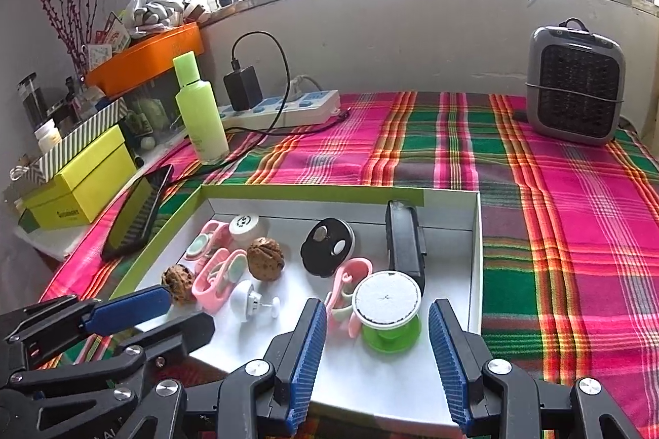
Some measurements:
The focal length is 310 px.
[request] if the fingers only open to 2 inches, is the green spool too wide for them?
[reply] no
[request] Using the grey heater as the baseline, is the green spool closer to the camera or farther from it?
[reply] closer
[request] In image coordinates, must the box at (361, 385) move up or down to reach the grey heater?
[reply] up
[request] What is the depth of the box at (361, 385) relative to the grey heater, as seen from the camera: farther or closer?
[reply] closer
[request] Given the grey heater, is the green spool left or right of it in the image?
[reply] left
[request] Which is it in the photo: is the box at (361, 385) to the left or to the right of the grey heater?
[reply] left
